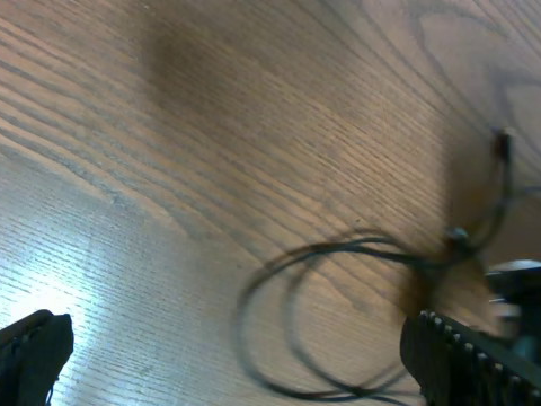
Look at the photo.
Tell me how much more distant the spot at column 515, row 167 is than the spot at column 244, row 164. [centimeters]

9.5

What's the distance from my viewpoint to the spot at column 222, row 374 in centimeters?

29.8

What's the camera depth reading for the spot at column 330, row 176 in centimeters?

31.1

